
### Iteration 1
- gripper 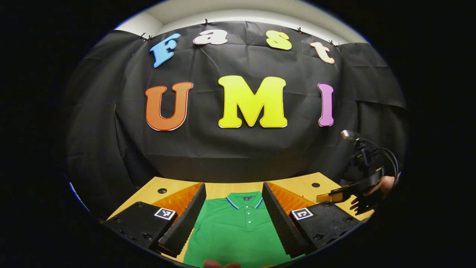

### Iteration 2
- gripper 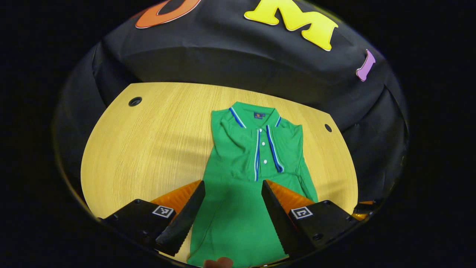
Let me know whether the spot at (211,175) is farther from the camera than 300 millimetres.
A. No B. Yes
A
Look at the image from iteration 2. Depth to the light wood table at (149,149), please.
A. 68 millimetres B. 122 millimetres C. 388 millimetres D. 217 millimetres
D
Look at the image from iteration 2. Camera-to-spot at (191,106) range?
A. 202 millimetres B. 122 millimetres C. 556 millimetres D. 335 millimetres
D
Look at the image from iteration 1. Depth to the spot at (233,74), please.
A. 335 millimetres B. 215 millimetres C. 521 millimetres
C
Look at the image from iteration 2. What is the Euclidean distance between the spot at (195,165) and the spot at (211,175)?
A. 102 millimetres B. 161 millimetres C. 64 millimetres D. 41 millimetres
D
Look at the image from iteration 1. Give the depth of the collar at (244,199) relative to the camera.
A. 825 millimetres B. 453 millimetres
B
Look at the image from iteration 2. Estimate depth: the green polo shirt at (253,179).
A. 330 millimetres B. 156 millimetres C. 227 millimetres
C
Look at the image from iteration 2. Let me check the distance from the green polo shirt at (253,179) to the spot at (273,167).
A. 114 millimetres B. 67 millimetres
B
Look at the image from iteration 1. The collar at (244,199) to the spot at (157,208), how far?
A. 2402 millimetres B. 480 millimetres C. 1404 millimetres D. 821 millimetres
B
